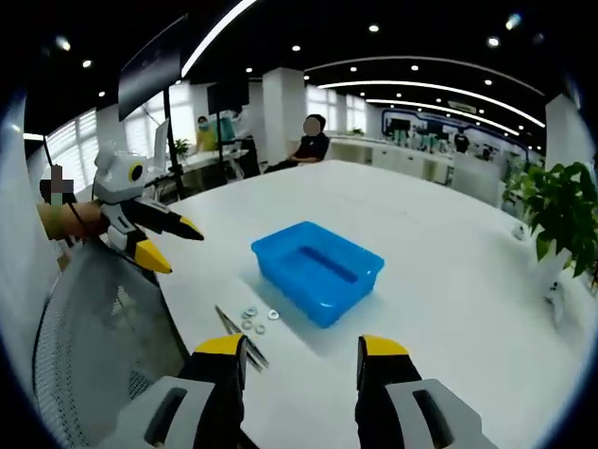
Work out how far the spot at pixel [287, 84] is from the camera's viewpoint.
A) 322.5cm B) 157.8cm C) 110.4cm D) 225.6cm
A
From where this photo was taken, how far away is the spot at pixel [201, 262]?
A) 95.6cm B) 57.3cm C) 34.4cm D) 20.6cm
C
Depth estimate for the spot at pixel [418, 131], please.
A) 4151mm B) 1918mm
A
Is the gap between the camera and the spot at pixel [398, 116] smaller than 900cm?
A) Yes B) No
A
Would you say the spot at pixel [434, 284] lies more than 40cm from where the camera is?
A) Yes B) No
B
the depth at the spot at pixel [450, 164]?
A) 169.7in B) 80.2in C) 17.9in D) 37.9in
B
